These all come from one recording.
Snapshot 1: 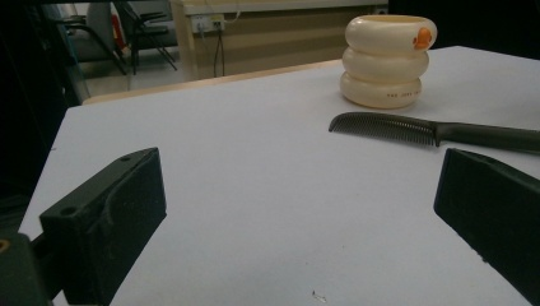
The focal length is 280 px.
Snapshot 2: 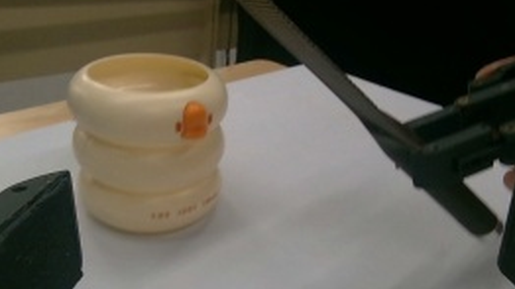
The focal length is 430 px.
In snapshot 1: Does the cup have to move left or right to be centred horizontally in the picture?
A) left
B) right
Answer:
A)
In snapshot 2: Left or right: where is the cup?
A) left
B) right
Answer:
A)
